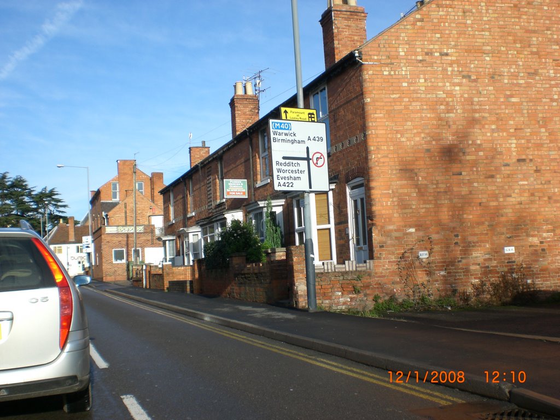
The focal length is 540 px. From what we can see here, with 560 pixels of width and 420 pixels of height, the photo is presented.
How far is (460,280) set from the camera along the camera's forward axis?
14.0 metres

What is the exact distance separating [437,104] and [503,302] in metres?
5.55

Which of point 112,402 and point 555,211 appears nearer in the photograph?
point 112,402

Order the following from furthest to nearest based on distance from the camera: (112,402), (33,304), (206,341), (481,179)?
(481,179)
(206,341)
(112,402)
(33,304)

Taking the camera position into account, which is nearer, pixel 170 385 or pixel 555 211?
pixel 170 385

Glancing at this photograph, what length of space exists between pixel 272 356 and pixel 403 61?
9.68m

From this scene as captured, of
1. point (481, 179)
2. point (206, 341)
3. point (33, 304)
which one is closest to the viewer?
point (33, 304)

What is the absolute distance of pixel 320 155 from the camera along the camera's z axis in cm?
1288

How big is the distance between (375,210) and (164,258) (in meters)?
25.5

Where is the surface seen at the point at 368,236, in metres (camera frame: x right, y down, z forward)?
(2.30, 0.69, 13.88)

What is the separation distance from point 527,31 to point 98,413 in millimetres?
15319

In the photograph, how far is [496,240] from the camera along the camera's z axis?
47.2 ft

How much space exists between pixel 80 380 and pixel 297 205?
540 inches

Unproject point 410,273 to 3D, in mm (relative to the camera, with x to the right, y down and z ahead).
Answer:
(3348, 1628, 13727)

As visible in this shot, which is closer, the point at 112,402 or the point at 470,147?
the point at 112,402

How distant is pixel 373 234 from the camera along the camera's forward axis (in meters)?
13.6

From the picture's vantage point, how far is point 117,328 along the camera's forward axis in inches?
458

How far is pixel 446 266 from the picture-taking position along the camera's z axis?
13953 mm

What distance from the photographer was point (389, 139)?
558 inches

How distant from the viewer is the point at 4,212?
67.8 meters

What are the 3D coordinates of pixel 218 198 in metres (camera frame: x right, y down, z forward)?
(-3.03, -0.55, 26.45)

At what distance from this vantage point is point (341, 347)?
7.83m

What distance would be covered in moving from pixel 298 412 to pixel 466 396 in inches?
70.2
